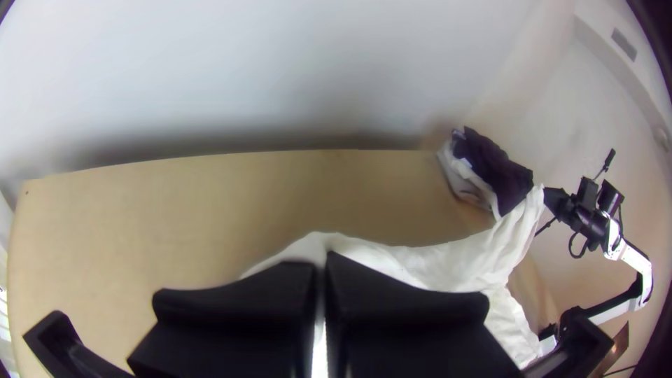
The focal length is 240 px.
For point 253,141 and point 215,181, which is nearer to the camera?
point 215,181

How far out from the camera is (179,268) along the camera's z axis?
0.754 feet

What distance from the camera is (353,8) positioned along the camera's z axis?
40.7cm

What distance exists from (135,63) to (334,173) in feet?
1.476

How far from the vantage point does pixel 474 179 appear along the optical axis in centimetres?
54.6

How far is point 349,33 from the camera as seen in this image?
18.13 inches

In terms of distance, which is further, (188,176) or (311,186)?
(311,186)

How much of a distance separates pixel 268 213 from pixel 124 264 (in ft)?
0.665

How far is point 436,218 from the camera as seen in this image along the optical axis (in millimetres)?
463

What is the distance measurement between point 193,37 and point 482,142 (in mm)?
719

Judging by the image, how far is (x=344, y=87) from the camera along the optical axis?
591 mm

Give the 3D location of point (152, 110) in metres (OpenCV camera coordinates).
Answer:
(-0.359, -0.178, 0.408)

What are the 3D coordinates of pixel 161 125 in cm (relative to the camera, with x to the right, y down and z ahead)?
(-35.5, -15.3, 44.5)

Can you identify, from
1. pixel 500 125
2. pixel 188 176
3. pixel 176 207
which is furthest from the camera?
pixel 500 125

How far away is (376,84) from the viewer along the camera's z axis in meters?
0.620

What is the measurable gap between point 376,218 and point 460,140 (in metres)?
0.405

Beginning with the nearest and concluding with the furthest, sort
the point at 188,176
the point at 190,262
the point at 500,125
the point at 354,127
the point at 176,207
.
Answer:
the point at 190,262, the point at 176,207, the point at 188,176, the point at 354,127, the point at 500,125

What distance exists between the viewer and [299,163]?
40.9cm

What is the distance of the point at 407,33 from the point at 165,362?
0.703 m

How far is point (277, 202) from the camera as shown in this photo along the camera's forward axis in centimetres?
34.1

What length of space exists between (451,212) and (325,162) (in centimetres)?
31.9

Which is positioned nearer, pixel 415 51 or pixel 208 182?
pixel 208 182

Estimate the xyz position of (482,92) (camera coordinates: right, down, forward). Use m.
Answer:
(0.774, -0.478, 0.878)
